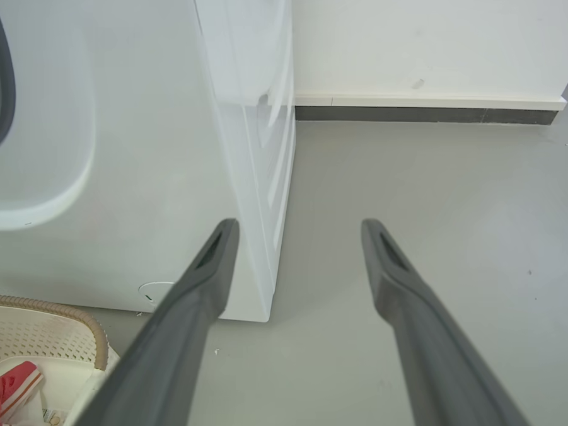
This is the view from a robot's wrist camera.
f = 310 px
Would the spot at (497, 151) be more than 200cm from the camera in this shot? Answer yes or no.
No.
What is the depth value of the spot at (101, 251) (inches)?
13.9
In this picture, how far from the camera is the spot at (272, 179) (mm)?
444
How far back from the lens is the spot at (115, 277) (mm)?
401
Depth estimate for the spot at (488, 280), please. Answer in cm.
52.1
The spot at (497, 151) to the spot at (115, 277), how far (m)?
0.850
